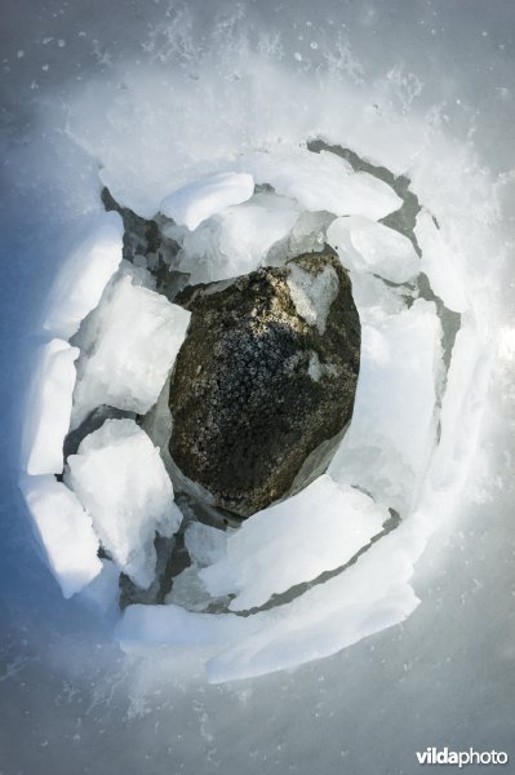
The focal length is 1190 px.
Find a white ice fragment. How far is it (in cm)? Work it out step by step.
Position in the image: (394, 406)
Edge pixels: (376, 499), (417, 300)
Span in pixels = sqrt((417 - 376)^2 + (499 - 300)^2) = 203 px
Real span ≈ 55.6 cm
Distance from the camera = focal length * real span / span in pixels = 1190 * 55.6 / 203 = 325.9 cm
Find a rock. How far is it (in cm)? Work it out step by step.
Position in the image: (262, 377)
Edge pixels: (216, 504), (314, 253)
Span in pixels = sqrt((314 - 216)^2 + (504 - 253)^2) = 269 px
Real span ≈ 84.2 cm
Distance from the camera = focal length * real span / span in pixels = 1190 * 84.2 / 269 = 372.5 cm
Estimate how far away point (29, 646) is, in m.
2.92
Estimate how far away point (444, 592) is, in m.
3.23
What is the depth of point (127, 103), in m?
2.99
